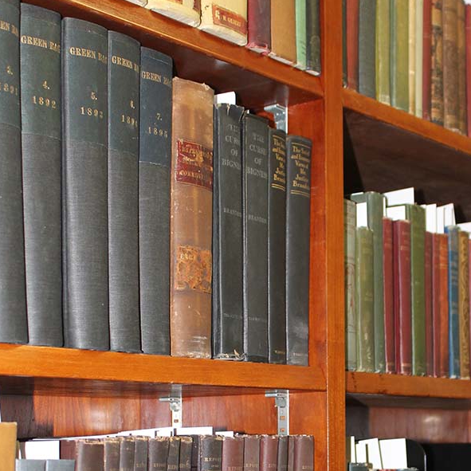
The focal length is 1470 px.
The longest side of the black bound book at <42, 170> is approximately 0.28 metres.
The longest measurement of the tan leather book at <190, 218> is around 0.25 metres.
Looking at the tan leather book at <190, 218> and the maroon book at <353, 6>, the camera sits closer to the tan leather book.
